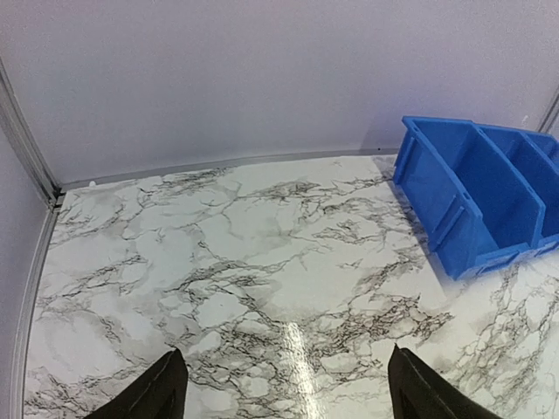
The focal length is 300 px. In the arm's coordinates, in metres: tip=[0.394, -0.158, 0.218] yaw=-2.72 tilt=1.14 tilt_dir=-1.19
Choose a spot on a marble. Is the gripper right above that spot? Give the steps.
Marble: at (286, 274)
Spot straight below the gripper: (272, 406)
Gap right in the image: about 0.015 m
Gap up in the image: about 0.156 m
Image right, in the arm's axes = (cos(yaw), sin(yaw)) = (cos(-2.72), sin(-2.72)) = (-0.912, -0.409)
Image up, in the arm's axes = (-sin(yaw), cos(yaw)) = (0.409, -0.912)
Move = gap right * image right + gap up * image up = 0.015 * (-0.912, -0.409) + 0.156 * (0.409, -0.912) = (0.050, -0.148) m
Target = tip + move = (0.394, -0.158) + (0.050, -0.148) = (0.444, -0.306) m
Length of the move = sqrt(0.050^2 + (-0.148)^2) = 0.156 m
Lined up (within 0.02 m)? 0.156 >= 0.02, so no
